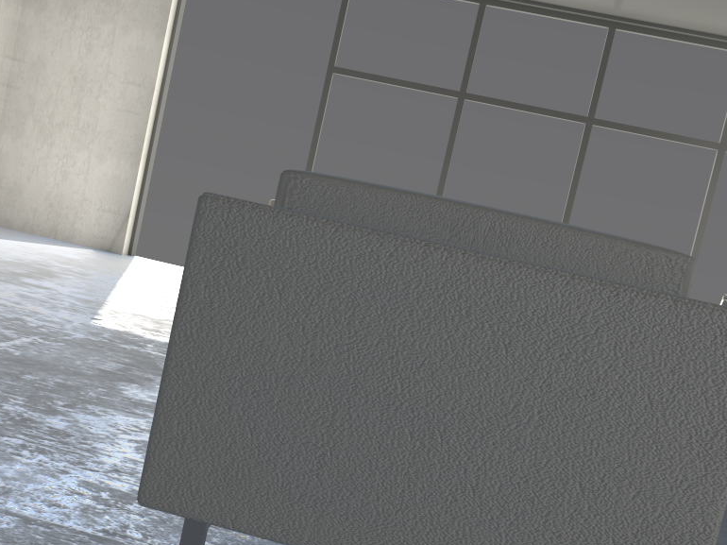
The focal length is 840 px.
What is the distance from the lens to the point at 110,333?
317 cm

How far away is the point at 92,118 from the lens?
21.4 ft

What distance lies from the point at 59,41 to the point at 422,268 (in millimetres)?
6245

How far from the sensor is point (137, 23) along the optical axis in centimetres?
646

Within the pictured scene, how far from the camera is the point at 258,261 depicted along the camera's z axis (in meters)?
1.10

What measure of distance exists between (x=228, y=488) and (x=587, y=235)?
586 millimetres

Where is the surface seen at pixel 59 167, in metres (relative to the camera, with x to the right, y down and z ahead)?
(-2.39, -0.82, 6.56)

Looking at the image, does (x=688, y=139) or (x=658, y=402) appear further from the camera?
(x=688, y=139)

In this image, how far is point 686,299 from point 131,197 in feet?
19.4

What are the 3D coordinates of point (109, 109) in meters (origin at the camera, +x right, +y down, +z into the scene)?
(-1.97, -1.26, 6.50)

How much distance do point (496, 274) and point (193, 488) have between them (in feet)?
1.62

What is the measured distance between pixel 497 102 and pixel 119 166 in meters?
2.93

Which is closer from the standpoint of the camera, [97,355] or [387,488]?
[387,488]

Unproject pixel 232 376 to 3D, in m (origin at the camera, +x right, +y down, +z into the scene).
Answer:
(-0.17, 0.14, 1.11)

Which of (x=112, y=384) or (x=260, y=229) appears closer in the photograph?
(x=260, y=229)

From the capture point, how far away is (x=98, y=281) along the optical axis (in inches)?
181

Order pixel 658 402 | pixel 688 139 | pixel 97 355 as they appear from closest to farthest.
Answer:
pixel 658 402 → pixel 97 355 → pixel 688 139

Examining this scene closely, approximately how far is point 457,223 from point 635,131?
5.50 metres

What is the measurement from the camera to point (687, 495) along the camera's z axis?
104cm

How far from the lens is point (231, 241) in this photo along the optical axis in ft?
3.62

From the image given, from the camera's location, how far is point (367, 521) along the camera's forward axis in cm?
109

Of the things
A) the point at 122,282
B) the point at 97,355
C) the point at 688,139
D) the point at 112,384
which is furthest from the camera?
the point at 688,139

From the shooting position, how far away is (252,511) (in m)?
1.11
